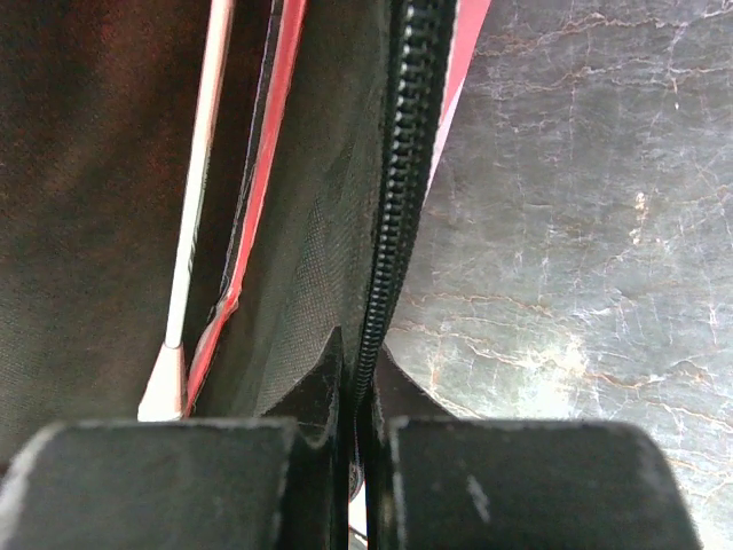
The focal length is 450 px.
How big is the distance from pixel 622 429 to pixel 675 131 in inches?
7.30

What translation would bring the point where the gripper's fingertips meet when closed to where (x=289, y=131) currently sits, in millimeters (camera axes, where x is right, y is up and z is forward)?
(-32, 87, 54)

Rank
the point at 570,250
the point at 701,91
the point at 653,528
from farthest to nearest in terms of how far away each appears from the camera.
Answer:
the point at 570,250 → the point at 701,91 → the point at 653,528

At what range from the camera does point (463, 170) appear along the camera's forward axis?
216 mm

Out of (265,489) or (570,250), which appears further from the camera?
(570,250)

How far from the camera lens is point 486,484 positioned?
3.1 centimetres

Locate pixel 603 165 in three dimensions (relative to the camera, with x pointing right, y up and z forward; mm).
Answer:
(101, 47, 188)

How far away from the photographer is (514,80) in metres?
0.194

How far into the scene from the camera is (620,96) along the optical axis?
17.8 centimetres

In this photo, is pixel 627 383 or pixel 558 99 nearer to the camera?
pixel 558 99

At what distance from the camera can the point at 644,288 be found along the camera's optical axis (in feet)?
0.637

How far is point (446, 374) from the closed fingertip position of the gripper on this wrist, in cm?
11.9

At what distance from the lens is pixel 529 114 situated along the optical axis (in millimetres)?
195

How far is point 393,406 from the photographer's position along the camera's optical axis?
0.277 ft

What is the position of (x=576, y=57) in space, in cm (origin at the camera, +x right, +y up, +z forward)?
(8.7, 8.9, 18.1)

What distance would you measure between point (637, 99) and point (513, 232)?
7.2cm

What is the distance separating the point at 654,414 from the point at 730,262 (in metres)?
0.076

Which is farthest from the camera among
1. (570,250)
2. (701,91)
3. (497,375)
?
(497,375)

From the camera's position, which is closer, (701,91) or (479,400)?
(701,91)

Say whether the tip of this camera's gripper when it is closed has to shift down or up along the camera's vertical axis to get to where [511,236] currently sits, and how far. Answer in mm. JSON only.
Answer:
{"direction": "up", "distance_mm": 40}

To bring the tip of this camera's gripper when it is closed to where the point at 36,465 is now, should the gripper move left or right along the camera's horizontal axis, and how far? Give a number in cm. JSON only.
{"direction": "left", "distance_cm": 2.2}

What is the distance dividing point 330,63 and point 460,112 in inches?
2.51

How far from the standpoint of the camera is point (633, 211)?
18.8 cm

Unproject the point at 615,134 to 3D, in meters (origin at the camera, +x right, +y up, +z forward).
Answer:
(0.104, 0.058, 0.183)

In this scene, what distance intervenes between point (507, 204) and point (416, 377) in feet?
0.369

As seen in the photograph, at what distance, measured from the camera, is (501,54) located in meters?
0.194
